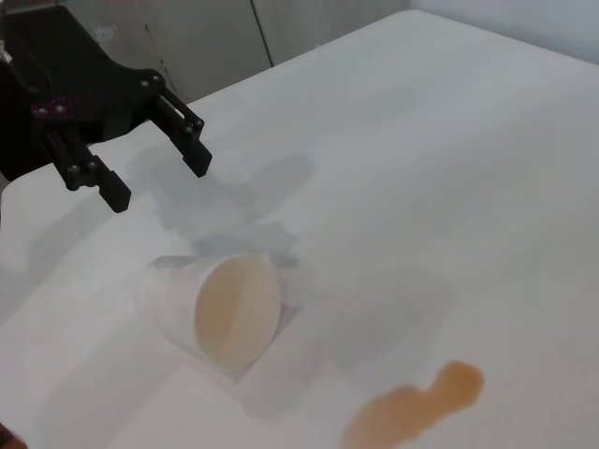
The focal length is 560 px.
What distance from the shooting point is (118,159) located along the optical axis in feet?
2.213

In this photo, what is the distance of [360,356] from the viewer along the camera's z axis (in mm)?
358

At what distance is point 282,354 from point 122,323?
0.142 m

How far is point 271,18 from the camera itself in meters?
1.546

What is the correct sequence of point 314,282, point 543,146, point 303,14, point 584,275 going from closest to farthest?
point 584,275 < point 314,282 < point 543,146 < point 303,14

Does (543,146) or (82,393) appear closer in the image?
(82,393)

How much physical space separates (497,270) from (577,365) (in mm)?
86

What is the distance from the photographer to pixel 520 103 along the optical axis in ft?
1.799

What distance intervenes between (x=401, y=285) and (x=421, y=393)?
0.292 ft

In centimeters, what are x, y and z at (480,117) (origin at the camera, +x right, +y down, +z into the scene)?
(16.8, -10.4, 54.8)

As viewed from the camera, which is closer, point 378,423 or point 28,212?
point 378,423

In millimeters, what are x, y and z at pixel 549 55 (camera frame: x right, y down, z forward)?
(260, -182, 609)

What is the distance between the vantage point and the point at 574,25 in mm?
590

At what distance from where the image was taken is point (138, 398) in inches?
14.84

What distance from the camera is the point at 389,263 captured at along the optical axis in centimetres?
41.9

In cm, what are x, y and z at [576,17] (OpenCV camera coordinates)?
(27.6, -21.3, 58.4)

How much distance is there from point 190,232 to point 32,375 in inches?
6.70

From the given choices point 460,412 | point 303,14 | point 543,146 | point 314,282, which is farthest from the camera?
point 303,14

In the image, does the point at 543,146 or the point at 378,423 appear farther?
the point at 543,146

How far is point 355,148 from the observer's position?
56.1 cm

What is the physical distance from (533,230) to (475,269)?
55mm

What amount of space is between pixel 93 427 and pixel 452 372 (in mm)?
229

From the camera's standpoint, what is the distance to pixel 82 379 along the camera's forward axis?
40.4 centimetres
